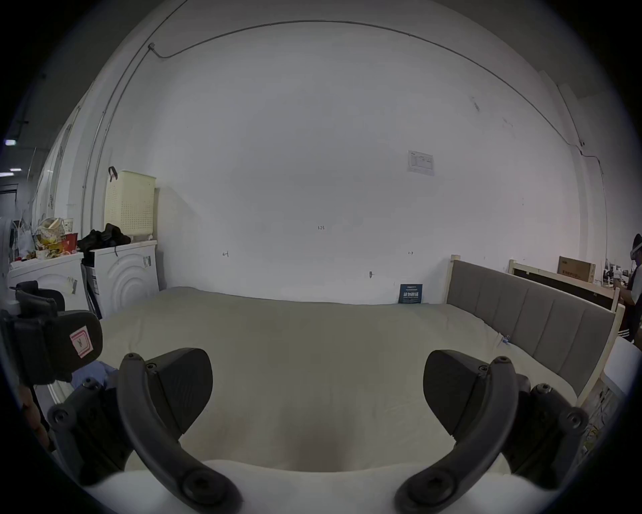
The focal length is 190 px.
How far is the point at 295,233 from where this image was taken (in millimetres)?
1172

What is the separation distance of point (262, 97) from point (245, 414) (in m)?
1.737

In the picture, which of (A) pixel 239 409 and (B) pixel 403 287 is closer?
(A) pixel 239 409

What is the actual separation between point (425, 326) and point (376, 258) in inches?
20.76

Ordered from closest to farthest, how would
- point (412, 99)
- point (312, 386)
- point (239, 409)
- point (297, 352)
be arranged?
point (239, 409)
point (312, 386)
point (297, 352)
point (412, 99)

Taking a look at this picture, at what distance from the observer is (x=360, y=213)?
3.783 ft

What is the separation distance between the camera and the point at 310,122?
107.0cm

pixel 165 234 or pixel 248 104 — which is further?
pixel 165 234

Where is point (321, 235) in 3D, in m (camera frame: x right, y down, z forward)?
(0.004, -0.136, 1.172)

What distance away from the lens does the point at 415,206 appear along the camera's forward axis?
114.1 cm

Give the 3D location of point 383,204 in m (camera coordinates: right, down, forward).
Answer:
(0.395, -0.339, 1.143)

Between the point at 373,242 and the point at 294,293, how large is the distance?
61.3cm

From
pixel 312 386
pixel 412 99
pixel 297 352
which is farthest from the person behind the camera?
pixel 412 99

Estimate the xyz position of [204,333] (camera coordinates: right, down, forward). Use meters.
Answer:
(-0.487, 0.318, 0.659)

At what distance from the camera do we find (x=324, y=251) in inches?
46.69

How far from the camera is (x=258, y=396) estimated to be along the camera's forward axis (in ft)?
1.327

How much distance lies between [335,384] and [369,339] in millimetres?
309

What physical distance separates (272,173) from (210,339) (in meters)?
1.004

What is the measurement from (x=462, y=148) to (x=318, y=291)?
5.147ft

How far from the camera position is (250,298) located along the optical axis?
3.775 feet

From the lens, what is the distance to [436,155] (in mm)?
1085

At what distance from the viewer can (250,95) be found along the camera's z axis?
103.1 centimetres
